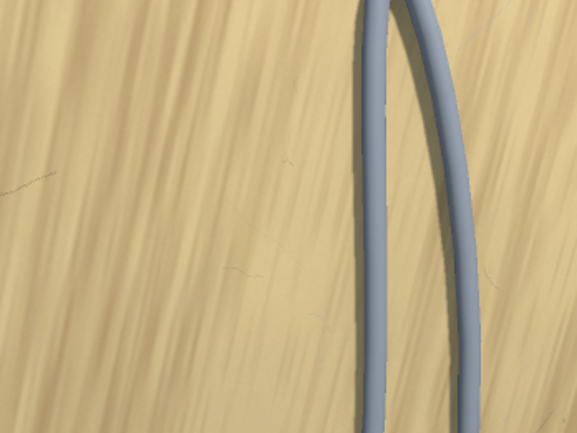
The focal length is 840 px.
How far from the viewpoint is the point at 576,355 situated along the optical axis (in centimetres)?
19.5

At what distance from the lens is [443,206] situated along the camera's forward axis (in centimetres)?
18.3

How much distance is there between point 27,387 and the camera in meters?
0.17

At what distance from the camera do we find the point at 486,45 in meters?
0.18

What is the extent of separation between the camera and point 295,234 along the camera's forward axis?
6.93 inches

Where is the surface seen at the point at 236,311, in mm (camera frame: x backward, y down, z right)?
(-175, 20, -11)

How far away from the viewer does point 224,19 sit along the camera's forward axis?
0.17 meters

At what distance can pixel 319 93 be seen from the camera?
0.17 metres

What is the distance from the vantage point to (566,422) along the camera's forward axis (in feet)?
0.65

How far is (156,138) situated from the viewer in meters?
0.17
